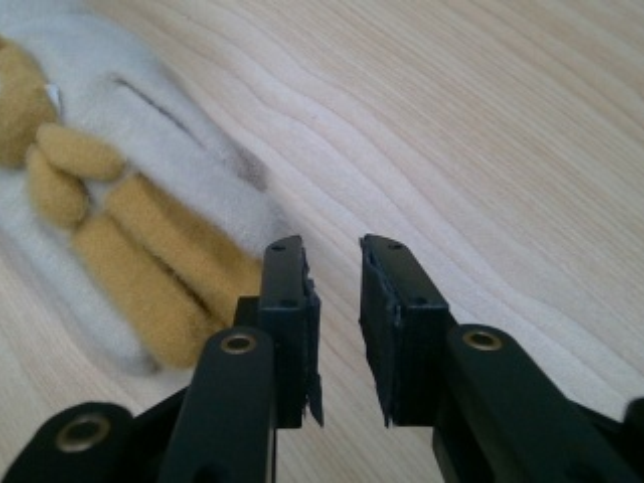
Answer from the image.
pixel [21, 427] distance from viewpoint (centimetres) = 14.9
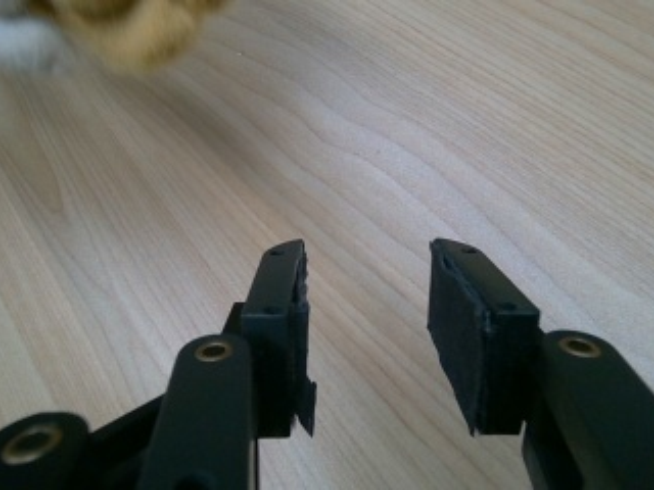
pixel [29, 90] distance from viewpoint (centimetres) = 23.4
